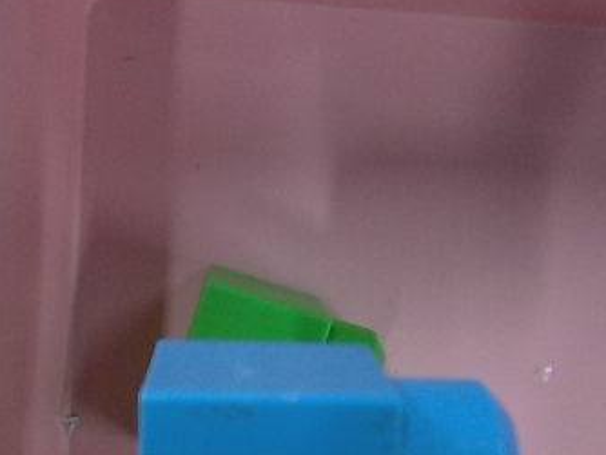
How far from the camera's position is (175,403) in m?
0.115

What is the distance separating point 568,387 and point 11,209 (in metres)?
0.188

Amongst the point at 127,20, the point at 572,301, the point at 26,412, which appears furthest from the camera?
the point at 572,301

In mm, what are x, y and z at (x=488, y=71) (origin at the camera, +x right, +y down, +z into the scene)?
(58, -49, 270)

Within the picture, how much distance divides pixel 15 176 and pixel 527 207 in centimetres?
16.1

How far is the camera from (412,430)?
0.406 feet

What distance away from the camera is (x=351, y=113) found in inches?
10.50

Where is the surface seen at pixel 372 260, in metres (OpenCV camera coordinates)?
(0.022, 0.011, 0.272)

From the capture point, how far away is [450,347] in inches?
10.90

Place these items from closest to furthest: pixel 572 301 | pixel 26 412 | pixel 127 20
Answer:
pixel 26 412 → pixel 127 20 → pixel 572 301

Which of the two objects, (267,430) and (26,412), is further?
(26,412)

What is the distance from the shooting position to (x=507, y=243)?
27.6 cm

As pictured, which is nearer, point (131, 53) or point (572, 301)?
point (131, 53)

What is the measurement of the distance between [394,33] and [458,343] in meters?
0.102

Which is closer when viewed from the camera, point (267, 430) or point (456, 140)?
point (267, 430)

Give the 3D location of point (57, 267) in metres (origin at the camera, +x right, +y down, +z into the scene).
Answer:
(-0.072, 0.012, 0.243)

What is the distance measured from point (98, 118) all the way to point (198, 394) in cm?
16.2

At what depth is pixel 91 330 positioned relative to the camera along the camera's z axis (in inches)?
10.41

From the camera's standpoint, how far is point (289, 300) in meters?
0.249

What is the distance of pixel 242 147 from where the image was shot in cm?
26.4

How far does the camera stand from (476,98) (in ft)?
0.886

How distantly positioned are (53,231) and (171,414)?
0.134m

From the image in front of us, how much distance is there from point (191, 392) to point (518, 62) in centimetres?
19.1
